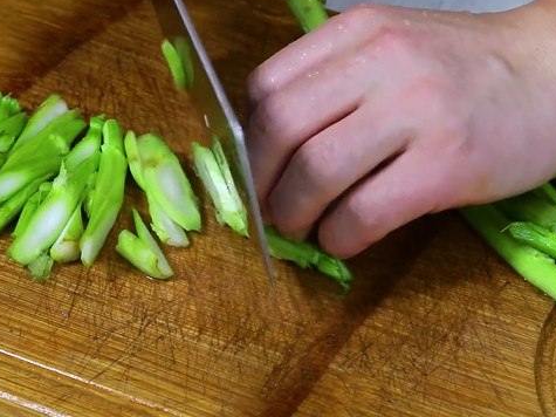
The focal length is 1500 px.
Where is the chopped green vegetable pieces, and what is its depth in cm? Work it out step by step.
Position in the image: (105, 192)
Edges: (91, 264), (117, 122)
Span in pixels = √((117 − 91)² + (264 − 122)²) = 144 px
Actual span ≈ 5.2 cm
Depth = focal length × actual span / span in pixels = 1500 × 5.2 / 144 = 54.2 cm
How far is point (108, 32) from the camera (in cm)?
61.3
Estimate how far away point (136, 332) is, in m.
0.505
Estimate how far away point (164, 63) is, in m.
0.599
